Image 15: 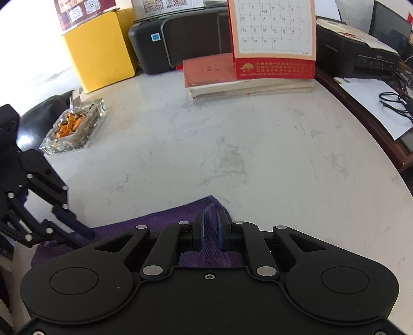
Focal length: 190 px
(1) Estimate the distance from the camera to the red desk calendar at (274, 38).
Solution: 289 mm
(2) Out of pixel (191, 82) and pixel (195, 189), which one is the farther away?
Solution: Pixel (191, 82)
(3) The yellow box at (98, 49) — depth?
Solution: 420 mm
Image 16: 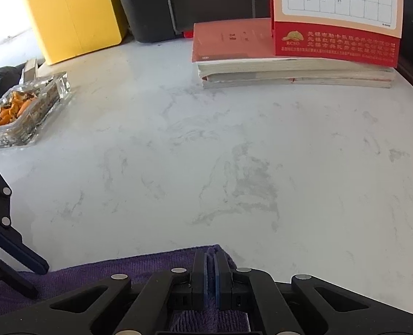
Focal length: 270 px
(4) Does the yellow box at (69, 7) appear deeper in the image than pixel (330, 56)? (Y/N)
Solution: Y
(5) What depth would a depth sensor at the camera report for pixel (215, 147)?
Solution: 253 mm
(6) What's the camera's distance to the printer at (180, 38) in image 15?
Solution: 409 mm
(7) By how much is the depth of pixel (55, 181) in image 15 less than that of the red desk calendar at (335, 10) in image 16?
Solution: 76 mm
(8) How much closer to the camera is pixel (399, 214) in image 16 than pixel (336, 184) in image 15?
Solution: 41 mm
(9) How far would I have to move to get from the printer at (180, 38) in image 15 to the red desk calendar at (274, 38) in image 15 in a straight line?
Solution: 244 mm
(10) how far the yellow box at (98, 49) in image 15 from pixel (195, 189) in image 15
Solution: 520 mm
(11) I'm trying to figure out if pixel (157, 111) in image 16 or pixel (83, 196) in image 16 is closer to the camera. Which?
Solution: Pixel (83, 196) in image 16
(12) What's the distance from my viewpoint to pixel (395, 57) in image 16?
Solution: 272 mm
